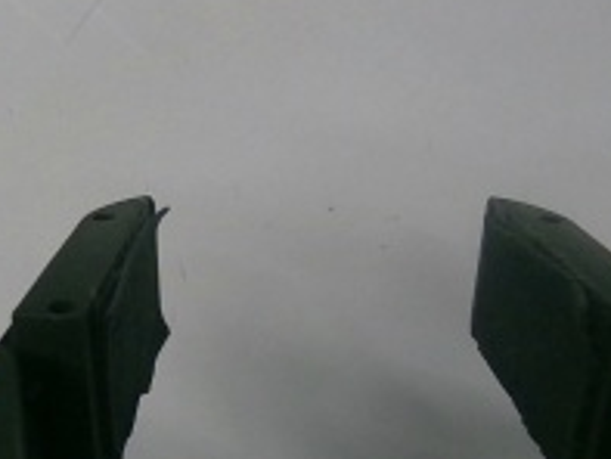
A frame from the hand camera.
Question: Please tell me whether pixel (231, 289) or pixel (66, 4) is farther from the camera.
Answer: pixel (66, 4)

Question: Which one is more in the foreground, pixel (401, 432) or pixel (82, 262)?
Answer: pixel (82, 262)

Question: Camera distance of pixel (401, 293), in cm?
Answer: 13.6 cm

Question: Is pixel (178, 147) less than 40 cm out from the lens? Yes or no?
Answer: yes

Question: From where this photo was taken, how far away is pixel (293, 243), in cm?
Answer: 14.7 cm

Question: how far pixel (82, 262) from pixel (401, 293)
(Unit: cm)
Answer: 7.3 cm

